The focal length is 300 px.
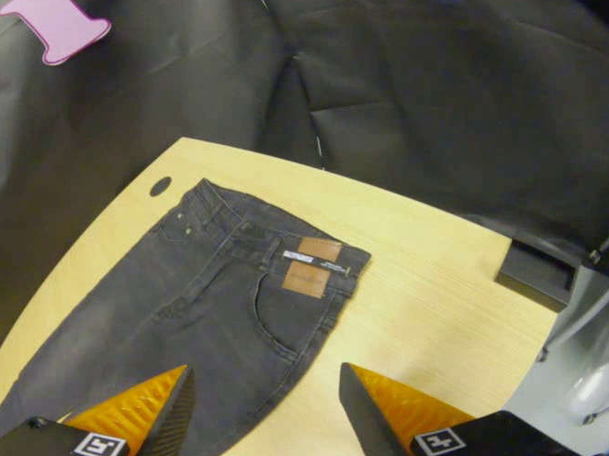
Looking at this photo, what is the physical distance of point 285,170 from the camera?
0.420m

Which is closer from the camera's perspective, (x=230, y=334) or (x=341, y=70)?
(x=230, y=334)

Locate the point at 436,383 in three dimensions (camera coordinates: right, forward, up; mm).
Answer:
(111, 187, -135)

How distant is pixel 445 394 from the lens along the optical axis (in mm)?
178

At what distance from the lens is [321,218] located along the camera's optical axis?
336 mm

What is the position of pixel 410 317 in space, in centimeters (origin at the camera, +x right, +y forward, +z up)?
(9.3, 23.2, -8.5)

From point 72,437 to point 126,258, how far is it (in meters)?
0.419

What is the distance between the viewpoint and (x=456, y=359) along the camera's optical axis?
195 millimetres

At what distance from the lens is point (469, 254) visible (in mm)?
251

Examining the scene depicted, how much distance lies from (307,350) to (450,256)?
16.5cm

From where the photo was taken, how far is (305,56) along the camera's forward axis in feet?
2.154

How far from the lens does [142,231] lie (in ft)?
1.446

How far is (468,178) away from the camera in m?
0.826

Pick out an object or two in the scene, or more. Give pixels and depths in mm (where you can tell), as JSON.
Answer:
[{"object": "pale floor", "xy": [546, 392]}, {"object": "light wooden bench", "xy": [436, 300], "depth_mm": 234}, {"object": "black cloth wall", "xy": [410, 70], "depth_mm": 597}]

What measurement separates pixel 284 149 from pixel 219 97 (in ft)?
0.882

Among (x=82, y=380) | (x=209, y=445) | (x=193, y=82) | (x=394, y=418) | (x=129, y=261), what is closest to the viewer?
(x=394, y=418)

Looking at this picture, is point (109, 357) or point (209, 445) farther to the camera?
point (109, 357)

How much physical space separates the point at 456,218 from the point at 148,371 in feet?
1.259
